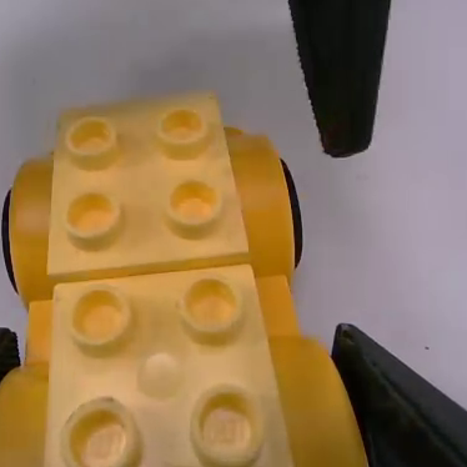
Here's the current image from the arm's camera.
the studded yellow block at pixel 145,195 measured width:
3.2 cm
